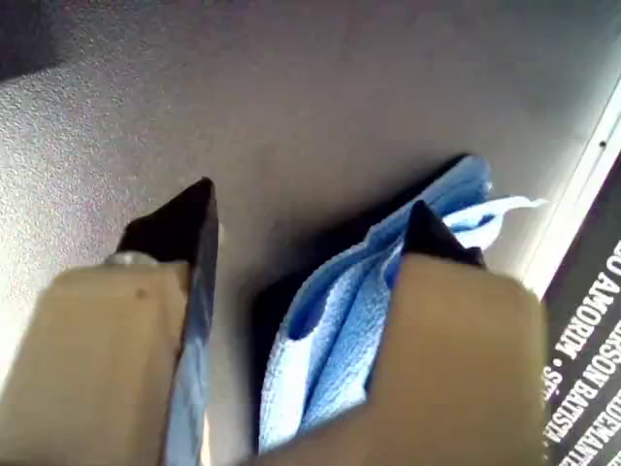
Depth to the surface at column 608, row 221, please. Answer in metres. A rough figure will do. 0.56 m.
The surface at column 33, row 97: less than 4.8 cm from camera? No.
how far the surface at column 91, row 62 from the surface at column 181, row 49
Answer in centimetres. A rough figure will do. 2 cm.
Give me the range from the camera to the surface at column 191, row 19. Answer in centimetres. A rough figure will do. 10 cm.
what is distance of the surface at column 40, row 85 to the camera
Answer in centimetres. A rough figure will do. 9 cm.
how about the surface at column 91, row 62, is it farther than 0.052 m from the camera Yes.
